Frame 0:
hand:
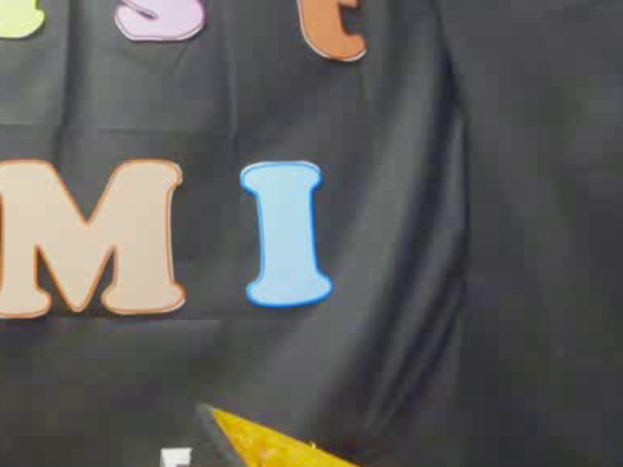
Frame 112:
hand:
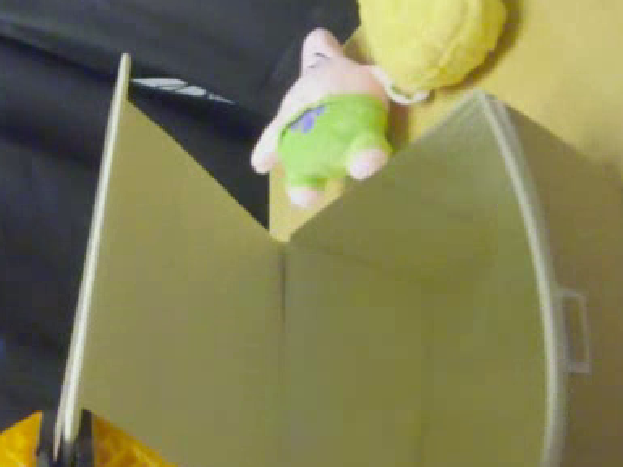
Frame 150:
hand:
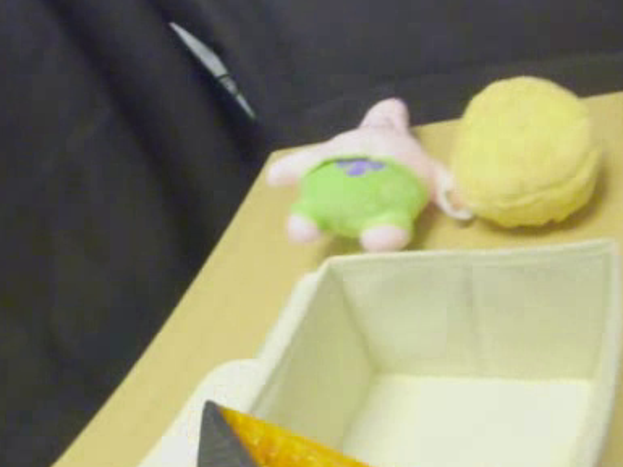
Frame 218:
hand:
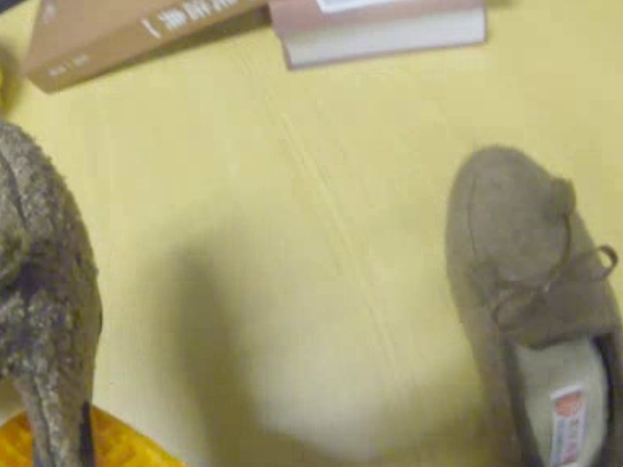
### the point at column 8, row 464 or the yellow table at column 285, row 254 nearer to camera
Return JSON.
{"value": "point at column 8, row 464"}

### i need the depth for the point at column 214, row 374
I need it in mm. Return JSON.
{"value_mm": 304}

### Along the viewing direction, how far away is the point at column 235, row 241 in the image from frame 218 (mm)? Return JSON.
{"value_mm": 342}

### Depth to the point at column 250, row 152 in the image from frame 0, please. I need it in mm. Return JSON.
{"value_mm": 1029}

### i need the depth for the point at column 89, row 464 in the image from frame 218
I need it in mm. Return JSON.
{"value_mm": 102}

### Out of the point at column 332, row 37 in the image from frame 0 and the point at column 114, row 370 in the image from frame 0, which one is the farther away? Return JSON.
{"value": "point at column 332, row 37 in the image from frame 0"}

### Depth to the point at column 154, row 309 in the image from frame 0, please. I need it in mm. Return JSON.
{"value_mm": 923}

